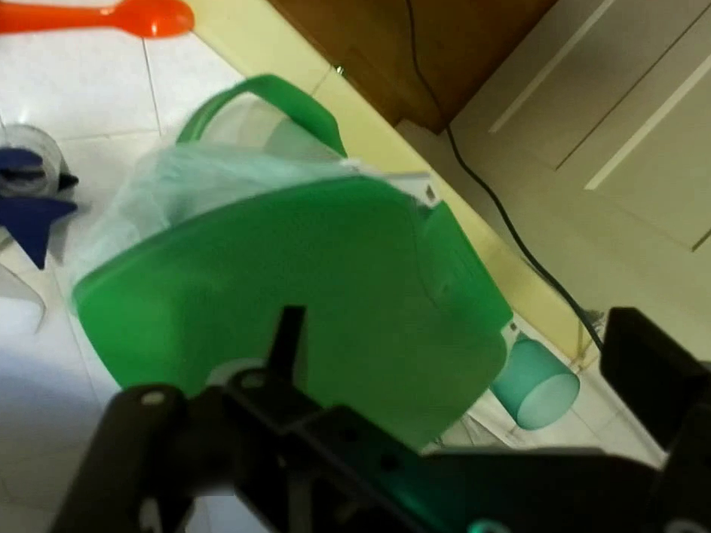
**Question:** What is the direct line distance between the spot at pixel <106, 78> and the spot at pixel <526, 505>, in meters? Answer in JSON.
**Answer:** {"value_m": 0.427}

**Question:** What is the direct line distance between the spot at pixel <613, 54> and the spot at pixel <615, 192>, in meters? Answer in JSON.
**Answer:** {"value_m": 0.386}

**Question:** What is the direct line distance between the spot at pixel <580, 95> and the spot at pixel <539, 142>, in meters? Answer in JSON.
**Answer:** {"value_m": 0.136}

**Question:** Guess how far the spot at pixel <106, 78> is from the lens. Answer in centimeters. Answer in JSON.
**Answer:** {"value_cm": 41.1}

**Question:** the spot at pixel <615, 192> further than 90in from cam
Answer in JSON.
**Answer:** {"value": false}

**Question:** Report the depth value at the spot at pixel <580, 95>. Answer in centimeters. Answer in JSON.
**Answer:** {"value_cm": 127.5}

